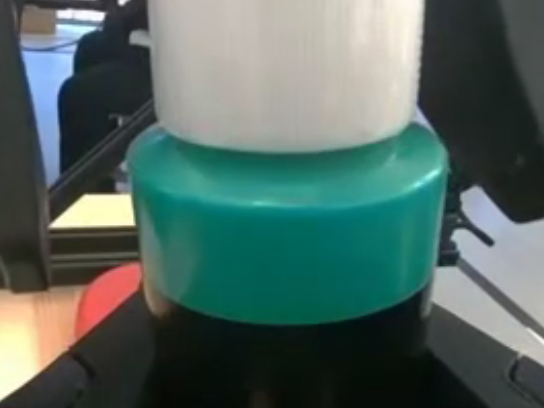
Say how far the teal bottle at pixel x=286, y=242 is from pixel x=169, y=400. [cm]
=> Looks like 2.5 centimetres.
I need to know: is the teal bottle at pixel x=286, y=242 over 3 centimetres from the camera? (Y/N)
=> Y
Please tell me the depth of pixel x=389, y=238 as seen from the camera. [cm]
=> Pixel x=389, y=238 sits about 6.5 centimetres away.
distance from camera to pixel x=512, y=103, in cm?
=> Estimated at 8.8 centimetres.
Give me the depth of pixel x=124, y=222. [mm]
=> Its depth is about 694 millimetres.
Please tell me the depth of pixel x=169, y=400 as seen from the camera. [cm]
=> I'd estimate 7.4 centimetres.
